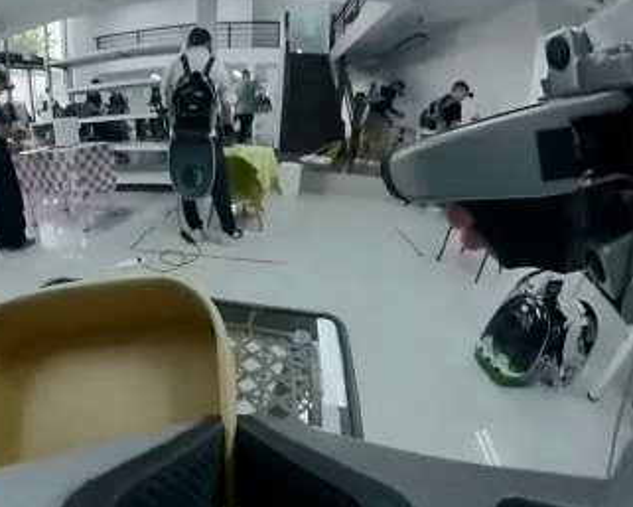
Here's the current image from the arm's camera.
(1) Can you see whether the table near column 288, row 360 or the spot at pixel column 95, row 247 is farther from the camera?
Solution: the spot at pixel column 95, row 247
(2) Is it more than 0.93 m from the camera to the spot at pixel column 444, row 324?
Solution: yes
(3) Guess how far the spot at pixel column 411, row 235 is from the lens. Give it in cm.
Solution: 313.5 cm
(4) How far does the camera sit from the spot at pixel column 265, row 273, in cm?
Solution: 198.2 cm
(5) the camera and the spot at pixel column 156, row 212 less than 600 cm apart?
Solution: yes
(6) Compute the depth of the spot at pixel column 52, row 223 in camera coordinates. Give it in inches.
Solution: 86.9 in
